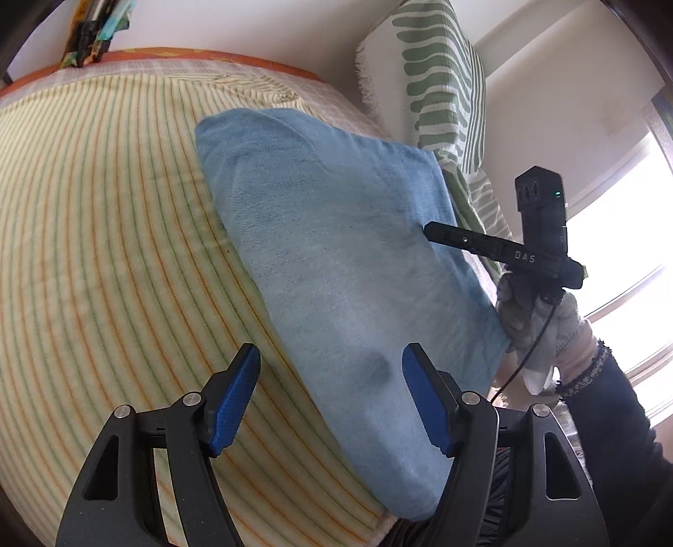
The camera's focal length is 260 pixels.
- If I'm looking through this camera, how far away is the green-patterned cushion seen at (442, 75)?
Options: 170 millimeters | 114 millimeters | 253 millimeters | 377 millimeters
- 377 millimeters
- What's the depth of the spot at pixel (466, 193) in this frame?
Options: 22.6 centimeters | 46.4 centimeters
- 46.4 centimeters
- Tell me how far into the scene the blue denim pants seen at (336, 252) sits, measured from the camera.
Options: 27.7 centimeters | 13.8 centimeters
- 13.8 centimeters
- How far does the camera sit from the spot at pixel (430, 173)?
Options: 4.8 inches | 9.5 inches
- 9.5 inches
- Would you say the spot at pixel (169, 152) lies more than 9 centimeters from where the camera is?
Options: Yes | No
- Yes
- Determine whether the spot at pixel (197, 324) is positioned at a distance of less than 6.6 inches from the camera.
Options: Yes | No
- Yes
